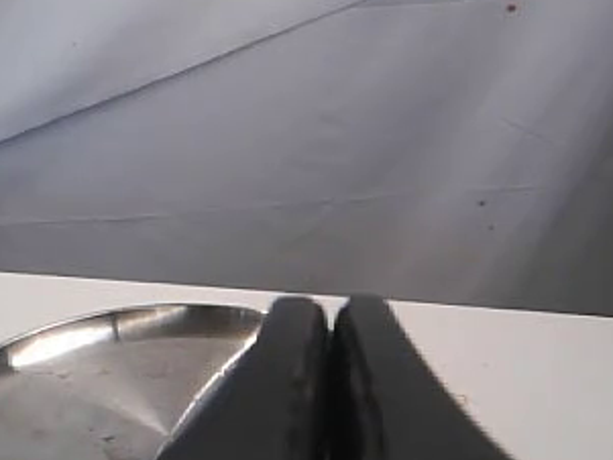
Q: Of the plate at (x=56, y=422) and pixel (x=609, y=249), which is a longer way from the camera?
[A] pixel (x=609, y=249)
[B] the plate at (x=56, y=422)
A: A
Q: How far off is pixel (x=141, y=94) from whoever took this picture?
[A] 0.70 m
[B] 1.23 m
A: B
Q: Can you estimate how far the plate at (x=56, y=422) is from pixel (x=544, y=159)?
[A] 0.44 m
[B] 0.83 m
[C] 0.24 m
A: B
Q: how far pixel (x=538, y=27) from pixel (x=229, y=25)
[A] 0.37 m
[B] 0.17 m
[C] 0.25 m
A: A
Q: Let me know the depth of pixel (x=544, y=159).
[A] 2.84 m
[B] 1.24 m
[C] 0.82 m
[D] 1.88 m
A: B
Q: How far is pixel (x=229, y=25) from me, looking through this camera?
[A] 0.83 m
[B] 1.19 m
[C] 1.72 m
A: B
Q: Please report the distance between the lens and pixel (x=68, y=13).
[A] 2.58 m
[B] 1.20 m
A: B
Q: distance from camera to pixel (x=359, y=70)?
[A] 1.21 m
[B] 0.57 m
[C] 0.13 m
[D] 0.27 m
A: A
